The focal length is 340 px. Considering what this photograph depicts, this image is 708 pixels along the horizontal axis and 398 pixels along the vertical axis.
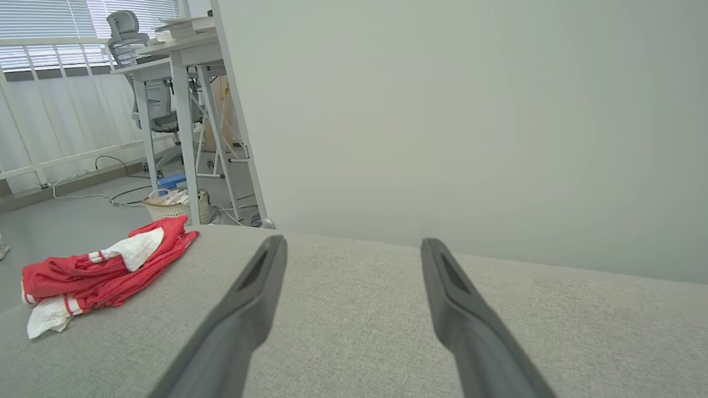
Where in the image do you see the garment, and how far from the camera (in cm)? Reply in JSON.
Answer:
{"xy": [102, 275], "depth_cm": 39.7}

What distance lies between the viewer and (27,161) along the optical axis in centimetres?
231.5

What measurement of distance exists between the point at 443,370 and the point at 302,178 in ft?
2.054

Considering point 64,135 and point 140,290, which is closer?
point 140,290

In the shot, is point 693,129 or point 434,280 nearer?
point 434,280

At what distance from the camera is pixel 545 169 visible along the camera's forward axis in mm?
551

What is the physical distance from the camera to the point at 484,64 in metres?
0.540

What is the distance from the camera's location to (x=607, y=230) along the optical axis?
1.763ft

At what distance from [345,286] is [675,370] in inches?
11.66

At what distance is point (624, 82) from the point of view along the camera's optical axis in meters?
0.462

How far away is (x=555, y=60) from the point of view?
0.492 meters

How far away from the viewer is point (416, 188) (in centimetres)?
68.0

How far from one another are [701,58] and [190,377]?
0.614 meters

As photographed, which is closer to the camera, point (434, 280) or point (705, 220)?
point (434, 280)

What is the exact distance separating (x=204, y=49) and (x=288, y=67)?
20.98 inches

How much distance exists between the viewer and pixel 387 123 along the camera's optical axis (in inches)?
26.04

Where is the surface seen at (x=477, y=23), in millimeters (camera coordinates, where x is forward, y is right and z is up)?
(524, 186, 265)

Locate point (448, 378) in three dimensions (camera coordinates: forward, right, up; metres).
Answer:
(0.261, 0.075, -0.143)
